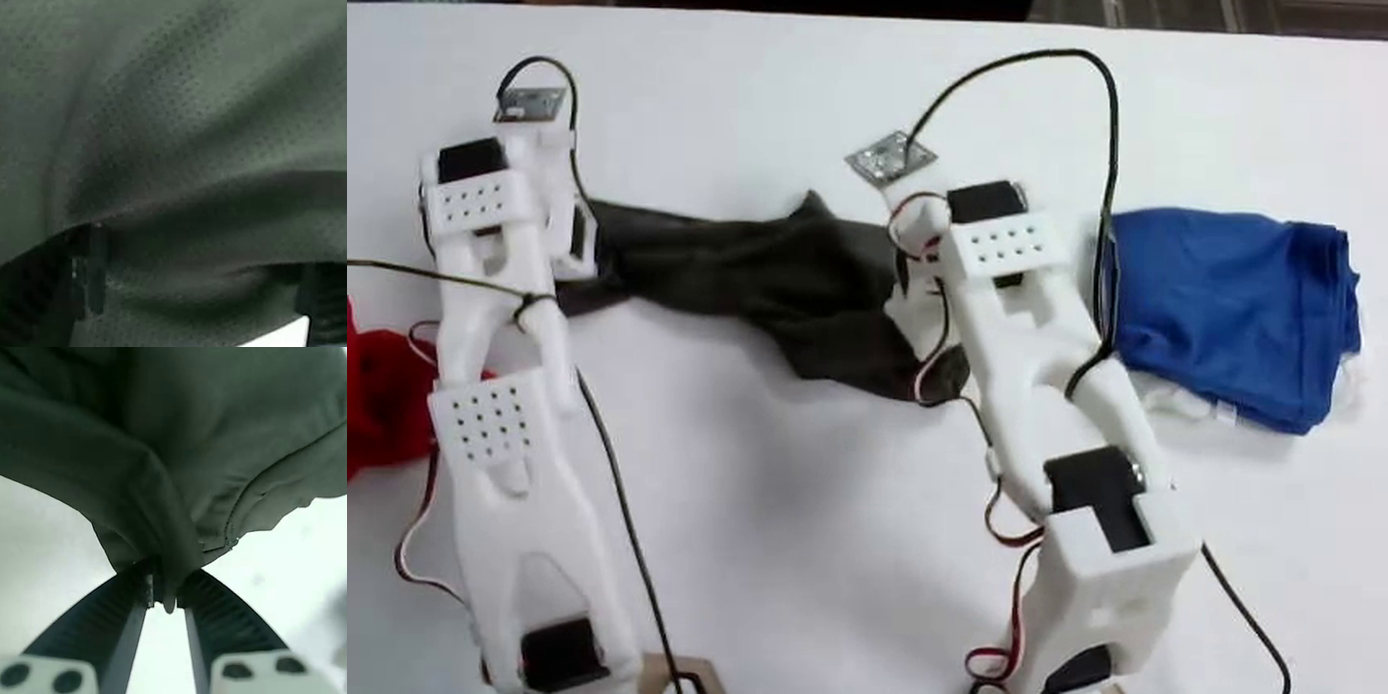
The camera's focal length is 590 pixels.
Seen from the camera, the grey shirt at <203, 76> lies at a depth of 4 in.
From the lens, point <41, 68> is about 4 in away.
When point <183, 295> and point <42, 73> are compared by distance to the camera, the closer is point <42, 73>.
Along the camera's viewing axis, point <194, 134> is 4 in out.
